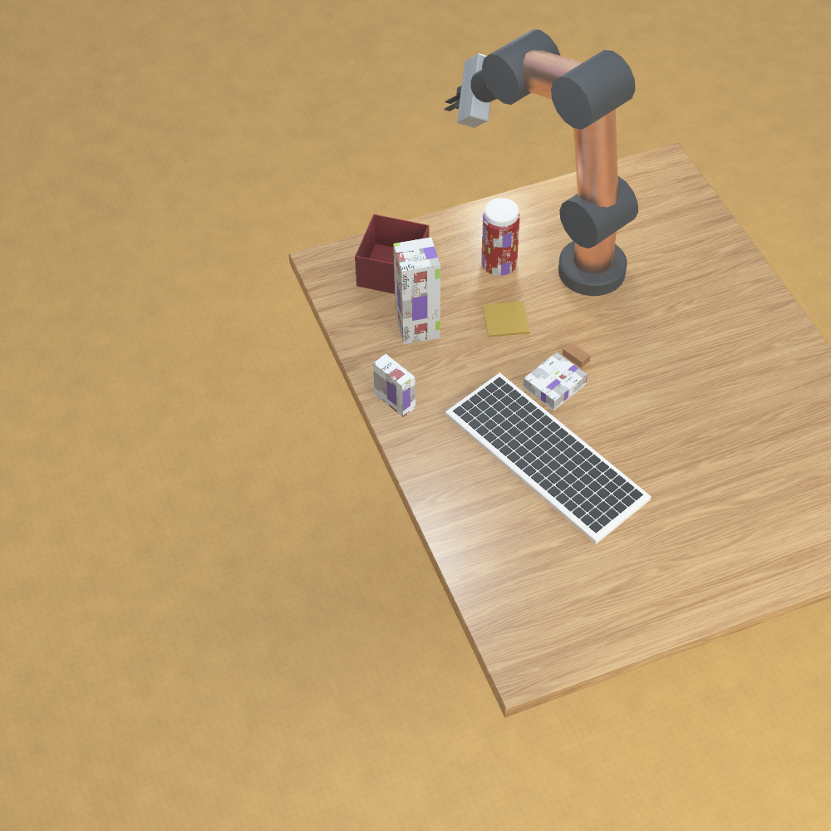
further back: the surface at (46, 432) or the box at pixel (555, 381): the surface at (46, 432)
depth to the surface at (591, 523): 2.44 m
the tile at pixel (506, 318)–the block at pixel (576, 355) distance: 0.15 m
lens-to-block at pixel (576, 355) distance: 2.65 m
the tile at pixel (506, 318) distance from viewpoint: 2.72 m
